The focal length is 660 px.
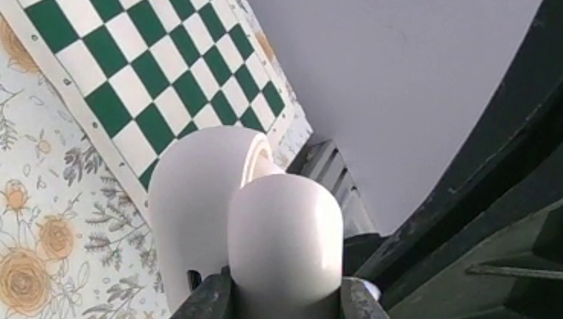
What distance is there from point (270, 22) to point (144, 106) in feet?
1.06

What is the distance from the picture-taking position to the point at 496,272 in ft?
0.62

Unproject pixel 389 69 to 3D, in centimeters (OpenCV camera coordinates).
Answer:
(13.5, -11.0, 82.1)

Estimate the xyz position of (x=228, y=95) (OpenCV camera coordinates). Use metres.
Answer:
(-0.055, -0.065, 0.687)

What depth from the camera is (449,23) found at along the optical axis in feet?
2.55

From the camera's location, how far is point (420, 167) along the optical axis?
0.87m

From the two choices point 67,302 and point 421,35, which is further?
point 421,35

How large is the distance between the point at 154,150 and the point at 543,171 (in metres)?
0.41

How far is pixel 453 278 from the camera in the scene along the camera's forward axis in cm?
18.3

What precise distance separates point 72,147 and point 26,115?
0.131ft

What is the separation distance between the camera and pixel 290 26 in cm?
83.5

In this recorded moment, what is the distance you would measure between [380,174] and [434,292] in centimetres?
71.3

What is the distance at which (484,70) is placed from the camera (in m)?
0.79

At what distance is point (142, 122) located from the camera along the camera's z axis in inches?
21.63

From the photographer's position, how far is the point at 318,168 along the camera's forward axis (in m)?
0.82

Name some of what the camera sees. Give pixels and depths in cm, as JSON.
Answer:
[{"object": "charging case", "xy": [284, 249], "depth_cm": 12.5}]

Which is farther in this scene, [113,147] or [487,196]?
[113,147]

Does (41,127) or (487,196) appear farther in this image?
(41,127)
